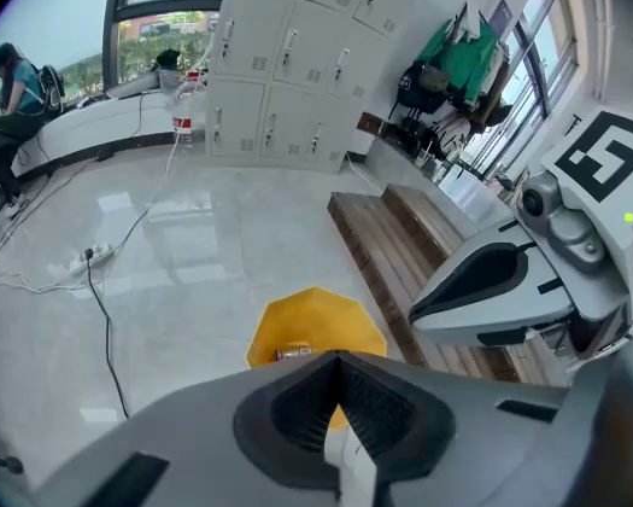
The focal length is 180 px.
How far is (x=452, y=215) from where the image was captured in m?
0.980

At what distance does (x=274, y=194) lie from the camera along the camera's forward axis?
3.229 feet

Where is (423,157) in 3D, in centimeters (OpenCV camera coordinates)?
(83.3, -77.5, 121.5)

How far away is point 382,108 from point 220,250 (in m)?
1.807

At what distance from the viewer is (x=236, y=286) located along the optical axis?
605 mm

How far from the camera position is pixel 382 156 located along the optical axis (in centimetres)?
145.8

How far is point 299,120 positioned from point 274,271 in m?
0.919

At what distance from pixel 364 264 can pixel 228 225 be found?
621 mm

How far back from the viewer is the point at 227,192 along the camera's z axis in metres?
0.897

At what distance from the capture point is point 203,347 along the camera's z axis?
1.488 feet

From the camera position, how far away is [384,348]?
304 mm

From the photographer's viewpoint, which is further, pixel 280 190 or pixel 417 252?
pixel 280 190

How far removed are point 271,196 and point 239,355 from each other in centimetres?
79.1

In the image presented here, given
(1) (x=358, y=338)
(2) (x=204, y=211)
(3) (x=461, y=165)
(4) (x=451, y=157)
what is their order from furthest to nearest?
(3) (x=461, y=165) → (4) (x=451, y=157) → (2) (x=204, y=211) → (1) (x=358, y=338)

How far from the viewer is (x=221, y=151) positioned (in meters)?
0.965

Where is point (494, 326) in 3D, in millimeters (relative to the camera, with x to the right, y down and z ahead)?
(101, 40, 71)

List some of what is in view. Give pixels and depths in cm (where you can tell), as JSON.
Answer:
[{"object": "bin", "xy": [305, 316], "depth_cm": 41.9}, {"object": "cup", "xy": [296, 353]}]

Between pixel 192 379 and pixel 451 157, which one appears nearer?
pixel 192 379
